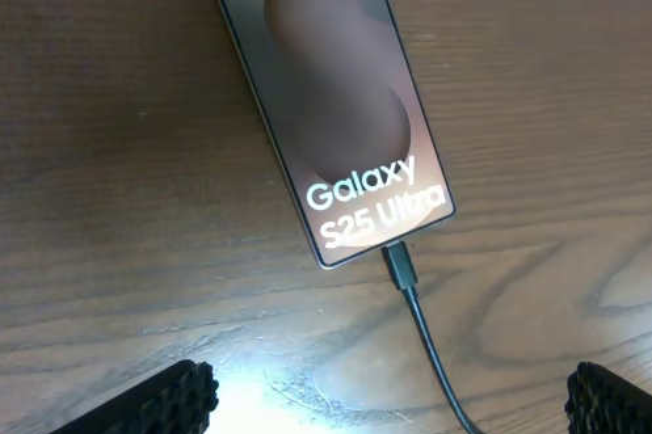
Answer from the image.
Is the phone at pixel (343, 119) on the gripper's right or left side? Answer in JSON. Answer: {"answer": "left"}
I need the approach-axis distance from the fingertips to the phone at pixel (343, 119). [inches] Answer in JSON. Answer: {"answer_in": 5.3}
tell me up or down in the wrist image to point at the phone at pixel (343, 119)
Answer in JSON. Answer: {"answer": "up"}
